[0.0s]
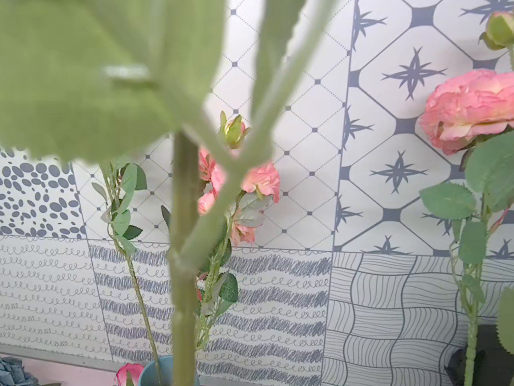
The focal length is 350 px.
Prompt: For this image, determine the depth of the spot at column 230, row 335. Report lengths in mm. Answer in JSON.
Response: {"result_mm": 623}

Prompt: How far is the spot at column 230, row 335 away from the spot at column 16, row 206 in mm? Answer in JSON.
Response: {"result_mm": 453}

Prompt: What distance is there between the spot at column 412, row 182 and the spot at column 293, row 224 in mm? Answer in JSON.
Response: {"result_mm": 156}

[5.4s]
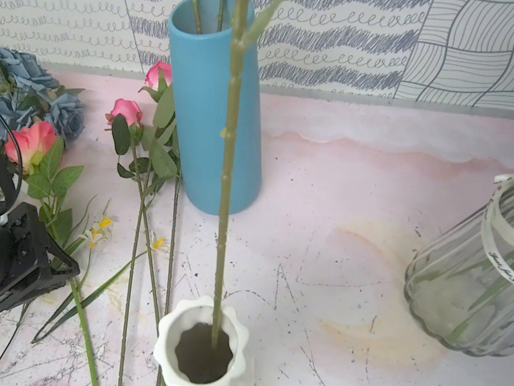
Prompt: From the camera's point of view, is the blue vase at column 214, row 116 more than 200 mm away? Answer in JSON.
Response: {"result": true}

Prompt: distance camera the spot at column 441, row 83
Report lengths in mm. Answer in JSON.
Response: {"result_mm": 561}

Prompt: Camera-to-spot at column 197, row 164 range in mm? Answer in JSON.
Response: {"result_mm": 372}

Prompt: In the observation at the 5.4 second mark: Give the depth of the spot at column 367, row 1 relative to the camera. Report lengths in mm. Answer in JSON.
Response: {"result_mm": 494}

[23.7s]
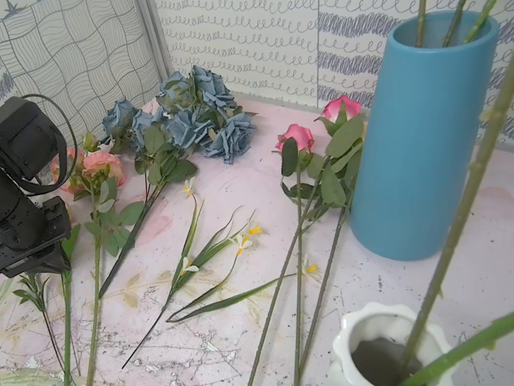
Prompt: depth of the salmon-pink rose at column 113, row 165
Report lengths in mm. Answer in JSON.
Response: {"result_mm": 558}

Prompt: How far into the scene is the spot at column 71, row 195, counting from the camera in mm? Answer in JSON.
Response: {"result_mm": 565}

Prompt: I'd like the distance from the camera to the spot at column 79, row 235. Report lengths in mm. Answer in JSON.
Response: {"result_mm": 510}

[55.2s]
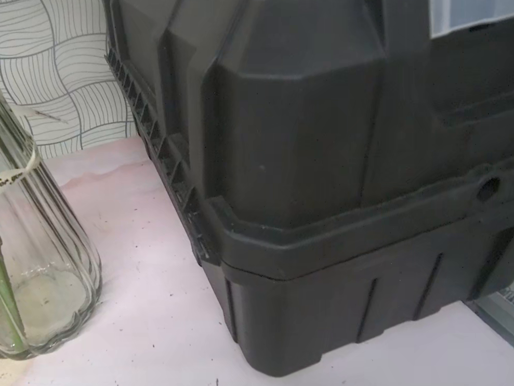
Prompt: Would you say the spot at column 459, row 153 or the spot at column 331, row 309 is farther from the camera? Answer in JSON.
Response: {"result": "spot at column 331, row 309"}

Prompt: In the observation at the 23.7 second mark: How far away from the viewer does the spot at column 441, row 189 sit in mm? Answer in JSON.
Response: {"result_mm": 366}

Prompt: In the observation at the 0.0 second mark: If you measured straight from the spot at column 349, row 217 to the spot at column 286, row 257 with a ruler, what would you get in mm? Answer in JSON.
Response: {"result_mm": 105}

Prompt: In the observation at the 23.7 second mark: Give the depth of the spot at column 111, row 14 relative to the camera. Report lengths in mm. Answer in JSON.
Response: {"result_mm": 713}

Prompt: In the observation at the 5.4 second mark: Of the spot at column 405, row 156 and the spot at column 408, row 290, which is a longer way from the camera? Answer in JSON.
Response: {"result": "spot at column 405, row 156"}

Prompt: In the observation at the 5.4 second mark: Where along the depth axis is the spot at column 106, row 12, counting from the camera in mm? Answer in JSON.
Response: {"result_mm": 557}

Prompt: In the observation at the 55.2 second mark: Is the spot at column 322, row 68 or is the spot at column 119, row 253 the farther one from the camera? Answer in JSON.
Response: {"result": "spot at column 119, row 253"}

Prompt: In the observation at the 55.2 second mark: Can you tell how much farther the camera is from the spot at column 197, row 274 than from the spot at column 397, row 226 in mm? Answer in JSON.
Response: {"result_mm": 121}

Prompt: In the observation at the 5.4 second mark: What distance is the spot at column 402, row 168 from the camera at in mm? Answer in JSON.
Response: {"result_mm": 491}

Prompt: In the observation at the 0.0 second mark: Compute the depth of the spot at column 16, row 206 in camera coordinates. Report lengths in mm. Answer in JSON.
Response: {"result_mm": 564}

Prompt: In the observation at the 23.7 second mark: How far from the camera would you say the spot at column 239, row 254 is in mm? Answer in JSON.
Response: {"result_mm": 456}

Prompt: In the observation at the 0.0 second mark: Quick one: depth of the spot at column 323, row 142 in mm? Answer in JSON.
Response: {"result_mm": 503}

